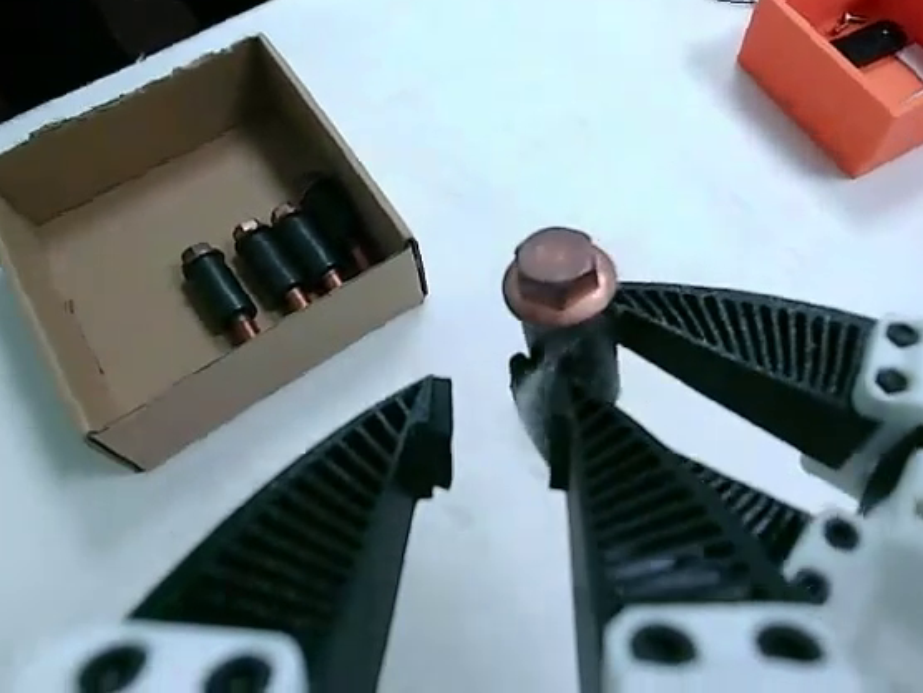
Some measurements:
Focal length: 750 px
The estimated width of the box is 6.1 inches.
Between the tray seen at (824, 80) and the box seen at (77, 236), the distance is 15.8 inches.
